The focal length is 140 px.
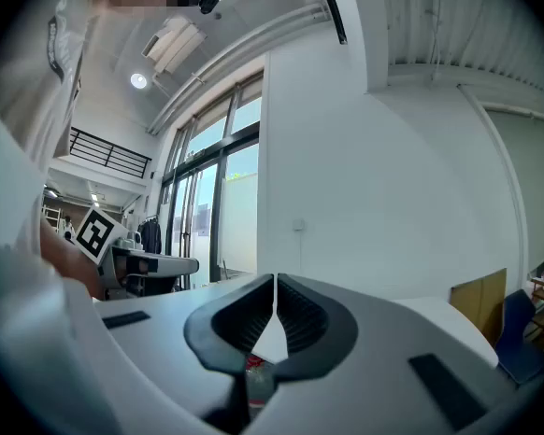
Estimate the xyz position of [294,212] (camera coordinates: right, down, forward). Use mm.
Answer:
(173, -38, 1054)

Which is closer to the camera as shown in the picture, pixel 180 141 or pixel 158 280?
pixel 158 280

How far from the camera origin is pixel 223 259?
1.818 metres

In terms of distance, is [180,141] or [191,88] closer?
[191,88]

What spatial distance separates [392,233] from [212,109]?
433.2 cm

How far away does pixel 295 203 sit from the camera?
105.7 centimetres

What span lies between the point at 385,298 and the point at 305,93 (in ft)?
6.176

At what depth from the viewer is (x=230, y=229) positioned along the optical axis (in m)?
1.820

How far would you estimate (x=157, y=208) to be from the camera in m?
3.369

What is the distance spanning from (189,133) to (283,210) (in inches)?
155.92

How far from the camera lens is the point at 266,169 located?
1.225 m

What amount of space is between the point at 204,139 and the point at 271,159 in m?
2.418

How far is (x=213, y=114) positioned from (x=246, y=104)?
45.36 inches

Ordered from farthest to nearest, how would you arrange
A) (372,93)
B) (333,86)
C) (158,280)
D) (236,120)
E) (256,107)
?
(236,120) → (256,107) → (333,86) → (372,93) → (158,280)

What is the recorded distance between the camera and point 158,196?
3393 mm

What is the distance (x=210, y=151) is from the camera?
7.181 ft

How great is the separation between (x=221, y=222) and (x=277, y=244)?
44.55 inches

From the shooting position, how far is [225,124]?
7.101 ft

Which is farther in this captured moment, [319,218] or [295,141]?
[295,141]

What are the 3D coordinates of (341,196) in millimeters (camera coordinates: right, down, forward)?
(472, -139, 885)

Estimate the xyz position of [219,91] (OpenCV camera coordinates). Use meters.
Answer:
(-1.355, -3.093, 2.627)

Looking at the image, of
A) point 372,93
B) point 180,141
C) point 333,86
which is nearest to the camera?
point 372,93

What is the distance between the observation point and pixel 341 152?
908 millimetres
